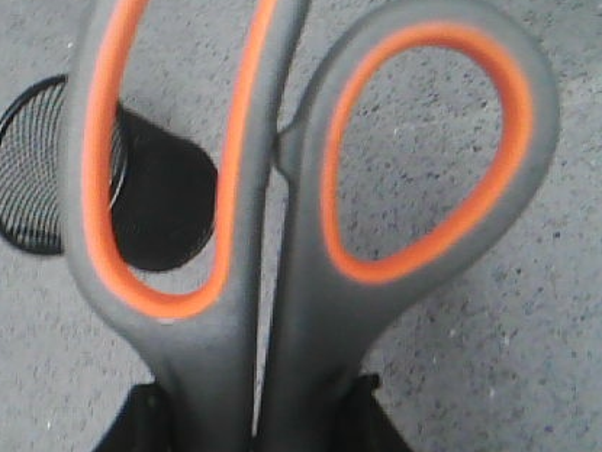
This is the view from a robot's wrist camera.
<question>Quick one: depth of the spot at pixel (550, 123)?
(A) 11 centimeters
(B) 6 centimeters</question>
<answer>(A)</answer>
<question>Compute the depth of the spot at pixel (299, 178) in camera coordinates.
(A) 15 centimeters
(B) 30 centimeters
(C) 21 centimeters
(D) 11 centimeters</question>
<answer>(D)</answer>
<question>Work out how far the spot at pixel (470, 274) is from the spot at pixel (299, 178).
(A) 55 centimeters
(B) 26 centimeters</question>
<answer>(B)</answer>
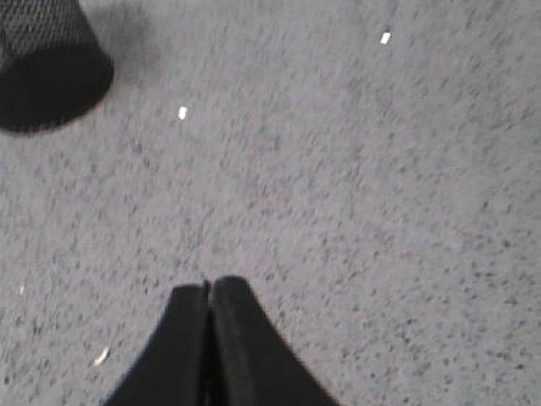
<question>Quick one: depth of the spot at pixel (76, 389)?
(A) 98 centimeters
(B) 53 centimeters
(C) 29 centimeters
(D) 16 centimeters</question>
<answer>(C)</answer>
<question>Compute the depth of the spot at pixel (325, 279) in camera coordinates.
(A) 30 centimeters
(B) 14 centimeters</question>
<answer>(A)</answer>
<question>Work out how far the spot at pixel (76, 389) is from the spot at pixel (85, 45).
(A) 89 centimeters
(B) 188 centimeters
(C) 42 centimeters
(D) 20 centimeters</question>
<answer>(D)</answer>
